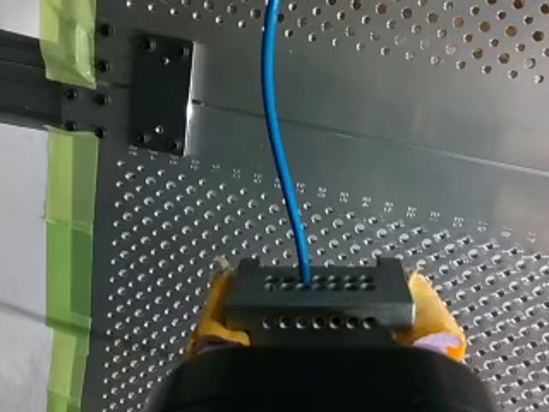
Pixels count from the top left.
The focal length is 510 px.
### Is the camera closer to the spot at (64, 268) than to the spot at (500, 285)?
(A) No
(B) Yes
A

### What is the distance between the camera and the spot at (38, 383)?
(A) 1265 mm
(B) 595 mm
B

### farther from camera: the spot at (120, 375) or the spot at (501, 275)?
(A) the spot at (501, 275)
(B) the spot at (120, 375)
B

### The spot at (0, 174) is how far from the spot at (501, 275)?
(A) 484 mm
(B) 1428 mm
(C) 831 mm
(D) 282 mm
A

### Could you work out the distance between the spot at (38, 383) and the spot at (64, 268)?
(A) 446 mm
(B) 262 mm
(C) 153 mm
C

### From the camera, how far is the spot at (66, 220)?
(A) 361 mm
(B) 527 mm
B

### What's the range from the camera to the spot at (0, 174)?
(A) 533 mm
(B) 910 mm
A

